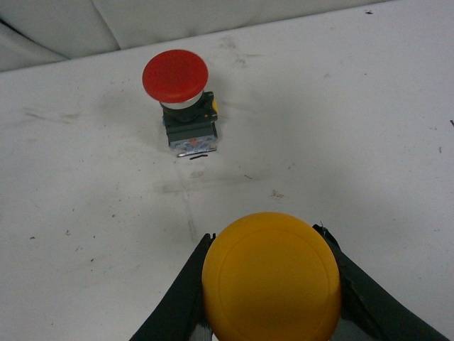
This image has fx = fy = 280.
**Question:** Distance of the red-capped button @ [175, 74] from the lens?
**Answer:** 16.6cm

**Question:** From this photo, how wide is the red-capped button @ [175, 74]?
**Answer:** 3.8cm

**Question:** What distance separates the red-capped button @ [175, 74] from the yellow button @ [270, 275]?
**Answer:** 13.3cm

**Question:** Say the depth of the yellow button @ [270, 275].
**Answer:** 7.2cm

